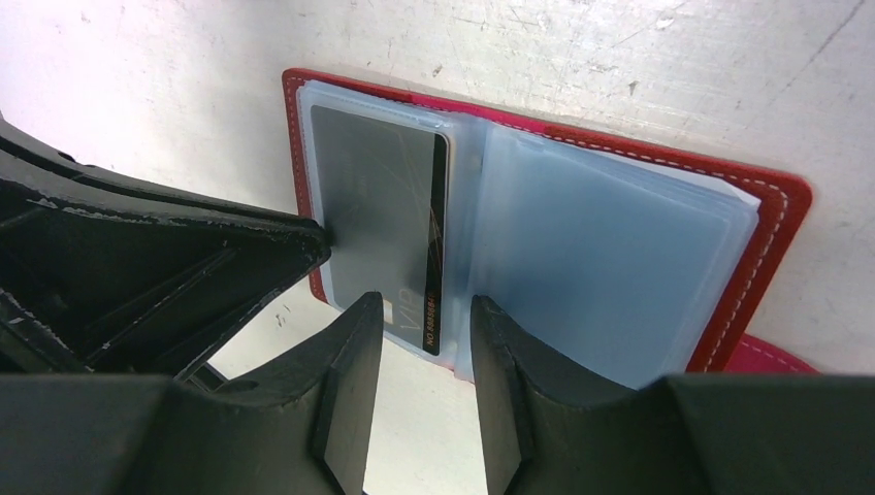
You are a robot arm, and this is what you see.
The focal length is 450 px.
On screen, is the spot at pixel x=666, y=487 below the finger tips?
Yes.
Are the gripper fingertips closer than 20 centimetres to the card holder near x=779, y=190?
Yes.
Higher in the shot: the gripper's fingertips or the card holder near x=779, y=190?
The card holder near x=779, y=190.
